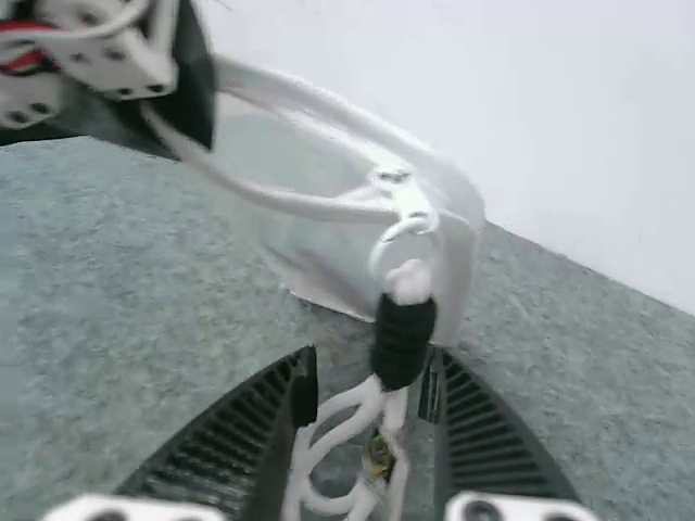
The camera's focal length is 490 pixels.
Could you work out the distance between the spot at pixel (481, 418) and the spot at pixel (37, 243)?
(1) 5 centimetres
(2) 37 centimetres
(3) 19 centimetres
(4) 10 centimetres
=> 2
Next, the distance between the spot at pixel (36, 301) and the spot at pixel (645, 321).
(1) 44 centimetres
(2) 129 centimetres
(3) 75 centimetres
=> 1
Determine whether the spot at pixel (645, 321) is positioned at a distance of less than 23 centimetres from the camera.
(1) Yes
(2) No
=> 2
